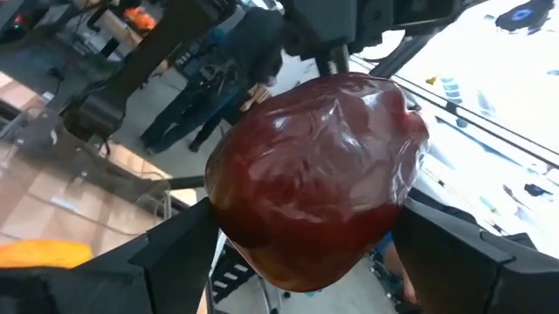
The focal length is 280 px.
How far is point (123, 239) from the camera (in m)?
0.529
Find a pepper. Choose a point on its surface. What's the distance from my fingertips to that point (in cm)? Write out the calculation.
Where the fingertips would meet: at (307, 209), depth ≈ 11.0 cm
Pepper: at (319, 178), depth ≈ 8.3 cm
Ahead = object depth − fingertip depth = 8.3 − 11.0 = -2.7 cm
Right of the fingertips ≈ 0.1 cm
Down from the fingertips ≈ -1.4 cm
Distance = √(ahead² + right² + down²) = √((-2.7)² + 0.1² + (-1.4)²) = 3.0 cm
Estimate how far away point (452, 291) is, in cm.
7.3
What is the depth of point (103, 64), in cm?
253.8
